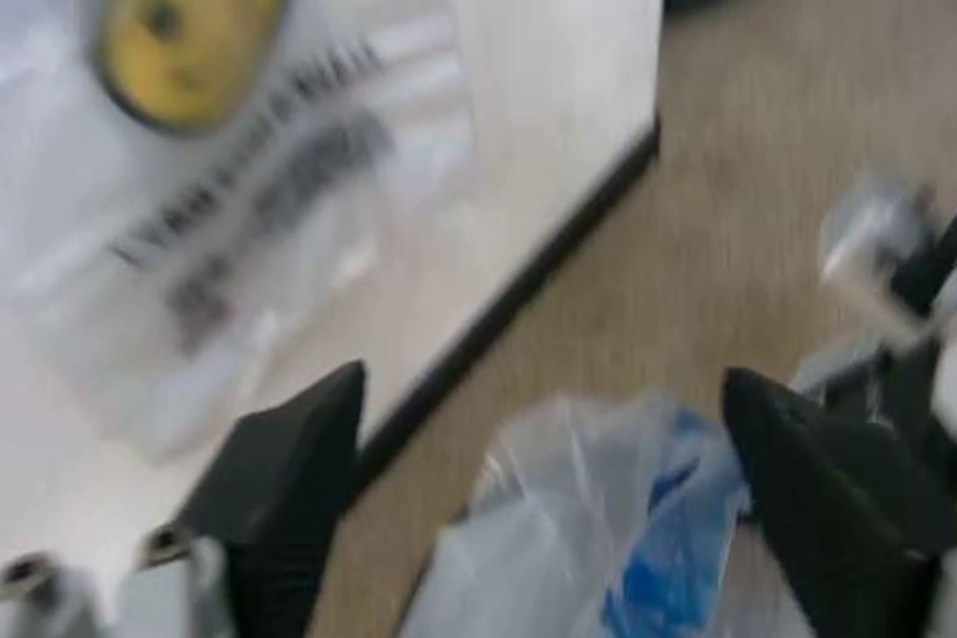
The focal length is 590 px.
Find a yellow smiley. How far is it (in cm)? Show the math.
Pixel: (190, 20)
Endpoints: (97, 43), (270, 43)
Apparent span = 270 - 97 = 173 px
Physical span: about 10.0 cm
Depth = focal length * physical span / apparent span = 590 * 10.0 / 173 = 34.1 cm
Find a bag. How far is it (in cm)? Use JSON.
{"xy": [174, 146], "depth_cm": 34.1}
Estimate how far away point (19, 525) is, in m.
0.399
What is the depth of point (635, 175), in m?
0.821
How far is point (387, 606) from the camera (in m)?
0.606
